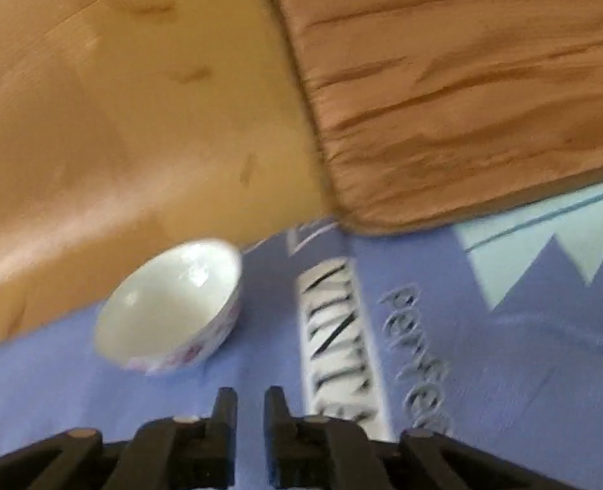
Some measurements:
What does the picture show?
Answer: A small white bowl sits on a blue printed cloth near a shiny golden-brown surface and a brown padded object, with dark gripper fingers at the bottom edge.
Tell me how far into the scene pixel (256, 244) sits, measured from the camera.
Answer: approx. 31.3 centimeters
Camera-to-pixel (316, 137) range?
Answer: approx. 33.1 centimeters
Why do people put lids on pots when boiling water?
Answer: A lid traps heat, so the water boils faster.
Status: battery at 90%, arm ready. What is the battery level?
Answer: 90%
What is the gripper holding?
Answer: Nothing, it appears empty.
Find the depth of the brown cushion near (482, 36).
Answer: approx. 28.1 centimeters
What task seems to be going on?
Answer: The gripper may be about to pick up the small bowl, though the photo doesn't make that certain.
